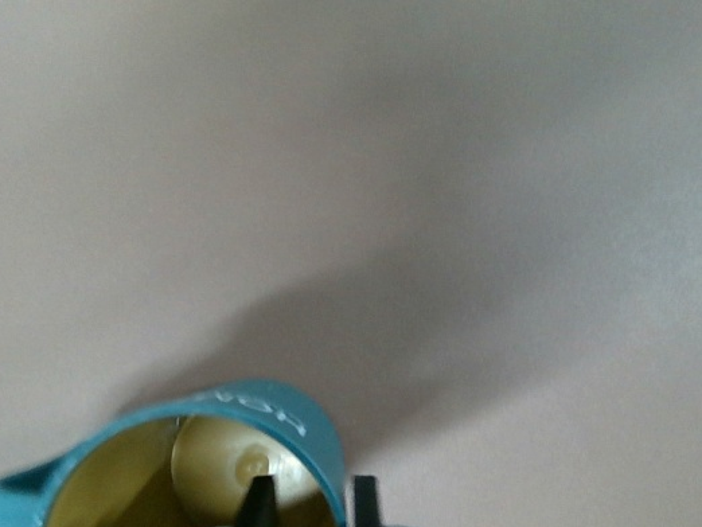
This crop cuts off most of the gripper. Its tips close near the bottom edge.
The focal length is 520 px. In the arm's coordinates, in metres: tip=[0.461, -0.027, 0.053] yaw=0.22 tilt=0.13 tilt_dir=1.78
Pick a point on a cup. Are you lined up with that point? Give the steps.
Cup: at (191, 504)
Going straight down, the gripper lands at: (319, 476)
Gap right in the picture ≈ -0.049 m
Gap up in the picture ≈ -0.009 m
Picture right, in the arm's axes = (cos(yaw), sin(yaw)) = (cos(0.22), sin(0.22)) = (0.976, 0.218)
Picture up, in the arm's axes = (-sin(yaw), cos(yaw)) = (-0.218, 0.976)
Move = gap right × picture right + gap up × picture up = -0.049 × (0.976, 0.218) + (-0.009) × (-0.218, 0.976) = (-0.046, -0.019) m
New position = tip + move = (0.461, -0.027) + (-0.046, -0.019) = (0.415, -0.046) m
Distance to move = √((-0.046)² + (-0.019)²) = 0.050 m
Lined up (within 0.02 m)? 0.050 ≥ 0.02, so no
